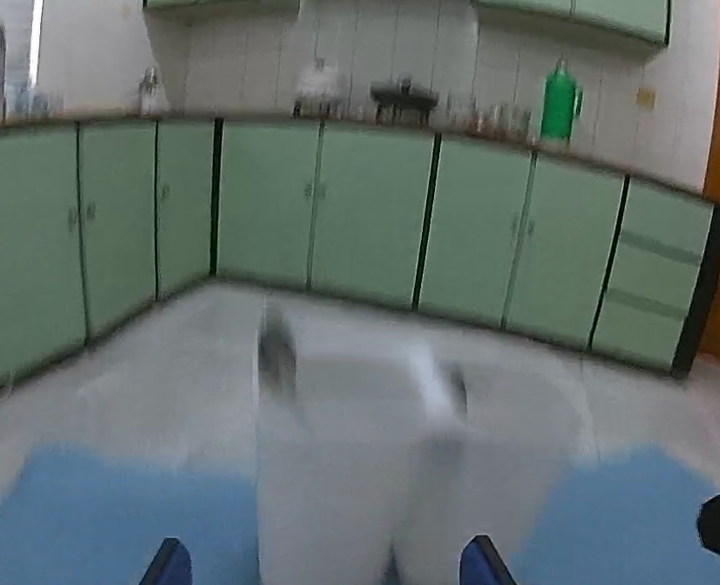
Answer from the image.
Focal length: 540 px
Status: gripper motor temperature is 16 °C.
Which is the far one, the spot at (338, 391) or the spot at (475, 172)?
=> Between the spot at (338, 391) and the spot at (475, 172), the greater distance from the camera belongs to the spot at (475, 172).
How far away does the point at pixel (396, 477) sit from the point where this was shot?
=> The estimated depth of the point at pixel (396, 477) from the camera is 0.20 m.
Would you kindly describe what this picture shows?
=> A blurry view of a kitchen with pale green cabinets, items along the countertop, and a whitish object in front of the camera with blue areas on either side.
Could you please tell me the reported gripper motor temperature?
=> The gripper motor temperature is 16 °C.
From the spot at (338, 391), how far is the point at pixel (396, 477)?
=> The spot at (338, 391) and the point at pixel (396, 477) sit about 0.06 m from each other.
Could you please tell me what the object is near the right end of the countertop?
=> A green flask or jug
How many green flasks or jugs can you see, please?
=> Just one
